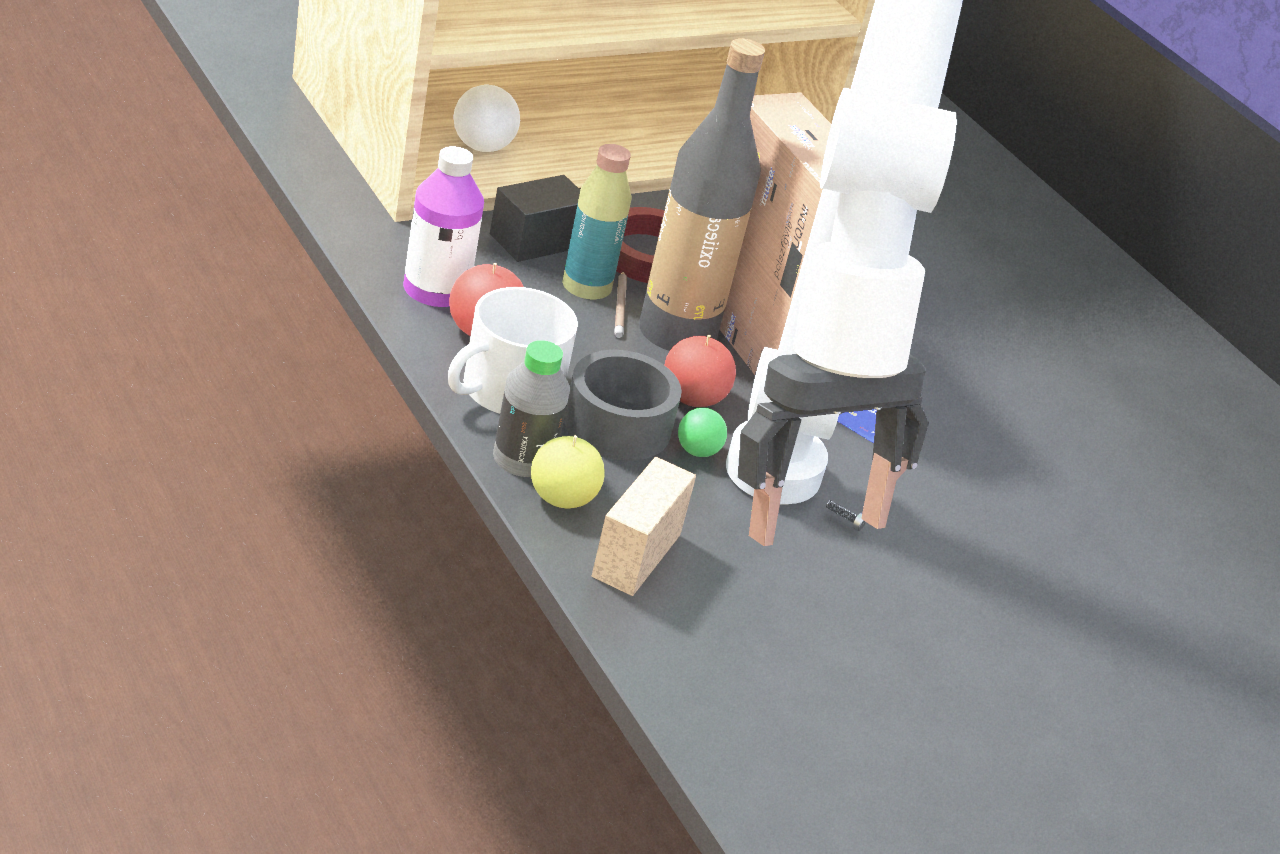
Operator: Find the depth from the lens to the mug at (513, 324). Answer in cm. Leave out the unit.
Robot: 172
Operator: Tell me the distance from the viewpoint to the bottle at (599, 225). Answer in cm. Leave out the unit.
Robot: 179
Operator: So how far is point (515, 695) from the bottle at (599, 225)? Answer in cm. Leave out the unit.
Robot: 84
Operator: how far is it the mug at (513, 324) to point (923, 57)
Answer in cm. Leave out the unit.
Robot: 61
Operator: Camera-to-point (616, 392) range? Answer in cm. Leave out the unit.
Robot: 172
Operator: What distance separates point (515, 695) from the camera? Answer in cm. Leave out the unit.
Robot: 244
